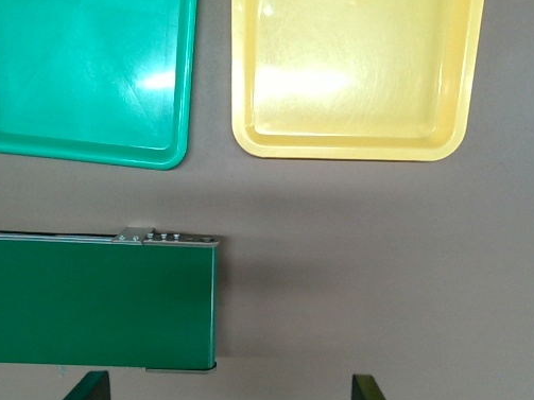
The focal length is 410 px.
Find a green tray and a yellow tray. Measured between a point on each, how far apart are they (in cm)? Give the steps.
Green tray: pixel (73, 68), depth ≈ 46.3 cm
Yellow tray: pixel (355, 68), depth ≈ 46.7 cm
Difference in the image plane ≈ 32.0 cm
Depth difference = 46.7 - 46.3 = 0.4 cm
Distance = sqrt(difference in the image plane^2 + depth difference^2) = sqrt(32.0^2 + 0.4^2) = 32.0 cm
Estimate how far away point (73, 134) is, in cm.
47.9
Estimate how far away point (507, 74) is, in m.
0.473
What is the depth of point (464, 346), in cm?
55.8
